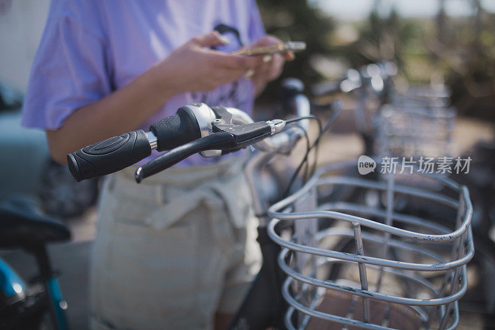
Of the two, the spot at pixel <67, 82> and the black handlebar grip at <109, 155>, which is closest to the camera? black handlebar grip at <109, 155>
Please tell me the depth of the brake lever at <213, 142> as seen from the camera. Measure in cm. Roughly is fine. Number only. 62
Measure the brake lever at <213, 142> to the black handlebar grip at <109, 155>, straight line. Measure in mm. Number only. 116
